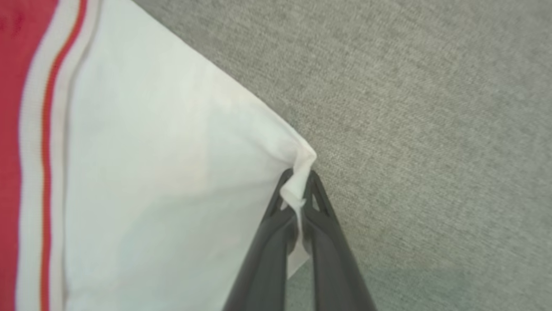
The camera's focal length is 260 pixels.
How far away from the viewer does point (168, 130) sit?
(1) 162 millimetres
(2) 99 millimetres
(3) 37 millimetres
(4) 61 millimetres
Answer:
(2)
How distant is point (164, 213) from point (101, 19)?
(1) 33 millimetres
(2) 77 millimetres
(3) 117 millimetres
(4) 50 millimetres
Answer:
(2)
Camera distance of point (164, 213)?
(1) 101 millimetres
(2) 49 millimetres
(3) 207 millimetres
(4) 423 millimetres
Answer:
(1)
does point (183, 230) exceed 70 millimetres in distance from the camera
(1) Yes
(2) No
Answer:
(1)
